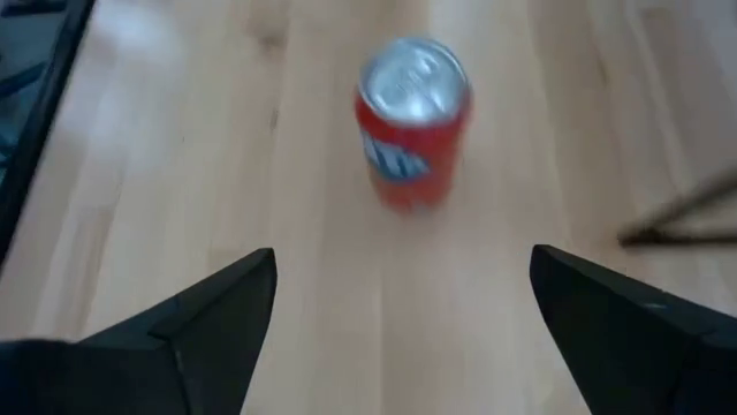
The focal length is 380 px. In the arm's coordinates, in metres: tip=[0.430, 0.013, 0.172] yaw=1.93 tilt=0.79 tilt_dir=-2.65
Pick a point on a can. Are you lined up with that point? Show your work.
Can: at (412, 96)
Going straight down, the gripper lands at: (414, 333)
Offset right in the picture ≈ 0.006 m
Offset up in the picture ≈ 0.098 m
Picture right, in the arm's axes = (cos(yaw), sin(yaw)) = (cos(1.93), sin(1.93)) = (-0.352, 0.936)
Picture up, in the arm's axes = (-sin(yaw), cos(yaw)) = (-0.936, -0.352)
Move = offset right × picture right + offset up × picture up = 0.006 × (-0.352, 0.936) + 0.098 × (-0.936, -0.352) = (-0.094, -0.029) m
New position = tip + move = (0.430, 0.013) + (-0.094, -0.029) = (0.336, -0.016) m
Distance to move = √((-0.094)² + (-0.029)²) = 0.098 m
Lined up (within 0.02 m)? 0.098 ≥ 0.02, so no
